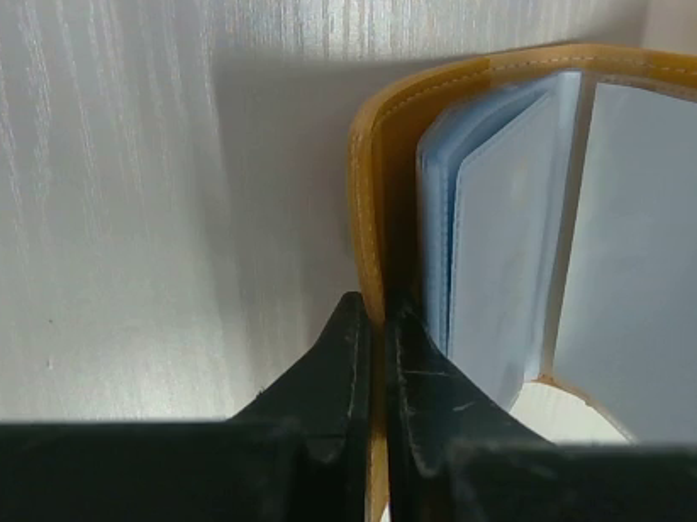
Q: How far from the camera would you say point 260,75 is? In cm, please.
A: about 12.7 cm
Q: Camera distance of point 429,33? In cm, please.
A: about 13.6 cm
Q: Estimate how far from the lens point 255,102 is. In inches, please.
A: about 5.1 in
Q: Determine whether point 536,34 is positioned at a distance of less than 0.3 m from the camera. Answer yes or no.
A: yes
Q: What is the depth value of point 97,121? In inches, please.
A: about 4.7 in
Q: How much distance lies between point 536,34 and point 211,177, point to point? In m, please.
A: about 0.080 m
